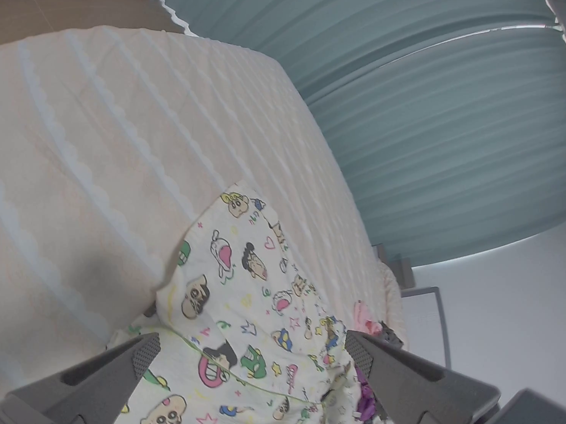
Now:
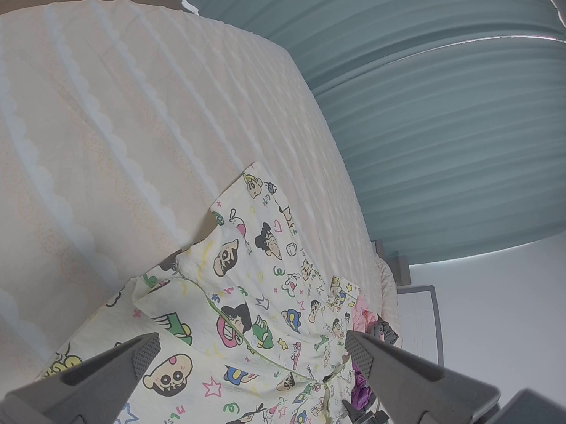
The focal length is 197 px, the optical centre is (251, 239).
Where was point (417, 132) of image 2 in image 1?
[414, 134]
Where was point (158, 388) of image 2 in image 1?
out of view
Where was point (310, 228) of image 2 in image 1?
[306, 249]
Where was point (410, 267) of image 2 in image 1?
[413, 269]
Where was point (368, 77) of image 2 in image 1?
[362, 82]
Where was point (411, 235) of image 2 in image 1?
[413, 238]
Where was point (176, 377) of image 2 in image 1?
[171, 416]
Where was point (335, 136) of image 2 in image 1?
[331, 143]
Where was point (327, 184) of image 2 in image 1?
[324, 198]
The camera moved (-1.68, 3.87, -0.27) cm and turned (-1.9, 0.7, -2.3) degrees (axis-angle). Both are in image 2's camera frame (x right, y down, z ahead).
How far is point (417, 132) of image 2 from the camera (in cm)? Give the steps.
Same point in image 1: (414, 134)
Lens distortion: too large to triangulate
Estimated depth ~ 96.3 cm
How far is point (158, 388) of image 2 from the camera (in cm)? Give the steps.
Same point in image 1: out of view, so can't triangulate
Estimated depth ~ 13.9 cm
